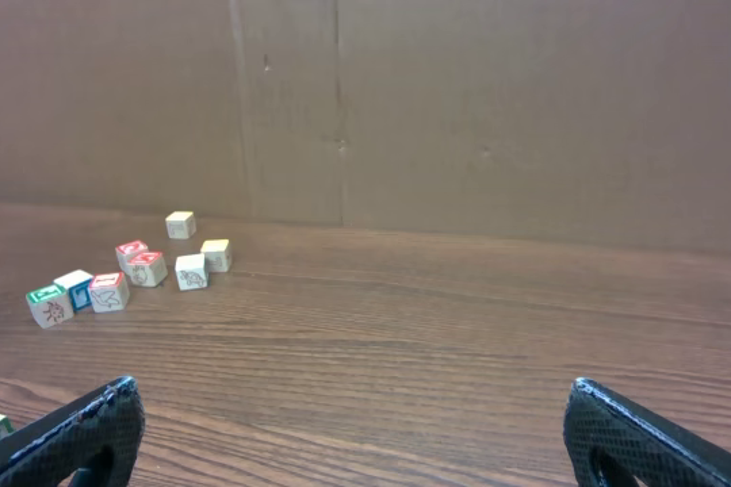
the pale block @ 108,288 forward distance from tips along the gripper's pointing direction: 0.32 meters.
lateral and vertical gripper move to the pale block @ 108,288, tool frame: 0.25 meters to the left and 0.16 meters down.
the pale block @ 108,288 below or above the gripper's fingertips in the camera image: Above.
